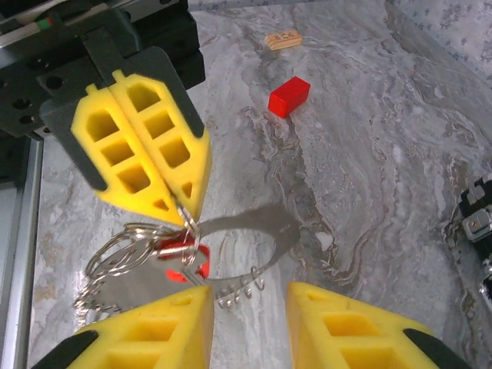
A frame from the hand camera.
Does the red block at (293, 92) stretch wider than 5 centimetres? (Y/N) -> N
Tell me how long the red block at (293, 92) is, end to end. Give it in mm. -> Maybe 68 millimetres.
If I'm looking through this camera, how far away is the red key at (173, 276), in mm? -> Roughly 122 millimetres from the viewpoint.
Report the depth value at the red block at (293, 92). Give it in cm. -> That's 42.4 centimetres.
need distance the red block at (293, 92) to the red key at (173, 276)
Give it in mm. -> Roughly 358 millimetres in a straight line.
